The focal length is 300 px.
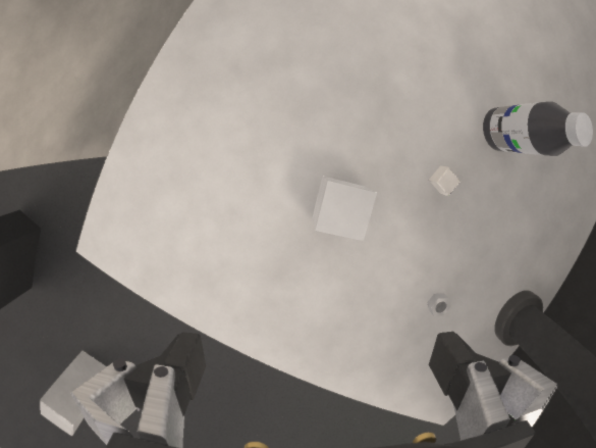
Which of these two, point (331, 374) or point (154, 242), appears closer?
point (154, 242)

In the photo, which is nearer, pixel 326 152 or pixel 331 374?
pixel 326 152

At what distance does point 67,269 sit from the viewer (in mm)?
1026

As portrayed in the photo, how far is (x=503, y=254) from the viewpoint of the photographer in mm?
341

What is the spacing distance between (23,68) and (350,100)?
49.0 centimetres

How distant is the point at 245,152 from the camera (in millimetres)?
304

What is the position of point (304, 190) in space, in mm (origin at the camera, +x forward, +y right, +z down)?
(315, 6, -35)

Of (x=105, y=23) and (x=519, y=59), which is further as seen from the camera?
(x=105, y=23)

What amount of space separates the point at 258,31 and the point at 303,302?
0.308 metres

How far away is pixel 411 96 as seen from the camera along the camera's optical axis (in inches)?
11.49

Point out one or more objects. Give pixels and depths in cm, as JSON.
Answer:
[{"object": "bottle", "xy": [536, 129], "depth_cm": 21.0}, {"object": "nut", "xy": [439, 308], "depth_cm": 35.1}, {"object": "block", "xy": [444, 181], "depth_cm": 29.3}]

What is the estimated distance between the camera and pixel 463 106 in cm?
29.4

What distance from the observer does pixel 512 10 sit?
10.18 inches

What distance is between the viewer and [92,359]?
1.124 meters

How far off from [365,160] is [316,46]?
0.133 m

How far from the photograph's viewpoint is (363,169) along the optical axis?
1.021ft

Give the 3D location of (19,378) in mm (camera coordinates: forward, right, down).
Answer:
(1217, -1860, 1026)

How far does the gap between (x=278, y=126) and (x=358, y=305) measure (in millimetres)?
225
